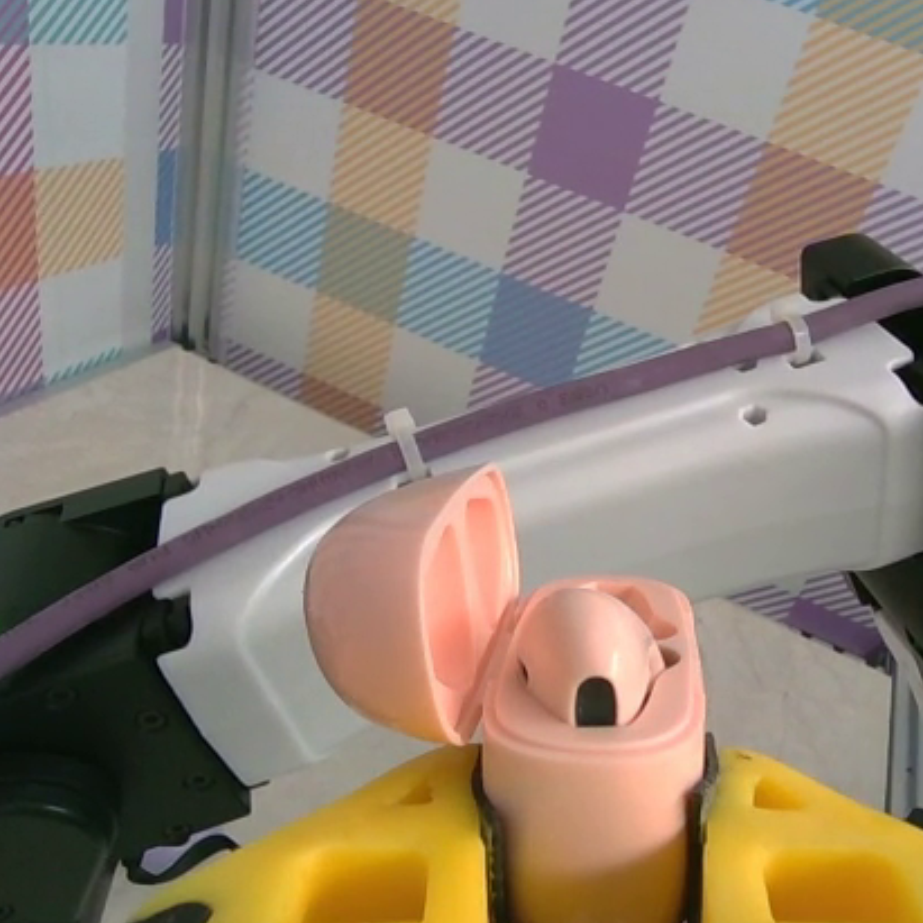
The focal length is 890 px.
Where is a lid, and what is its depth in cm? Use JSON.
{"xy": [412, 582], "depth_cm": 8.6}
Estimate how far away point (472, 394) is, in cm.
83.2
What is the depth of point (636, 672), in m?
0.080
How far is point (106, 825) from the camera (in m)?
0.179
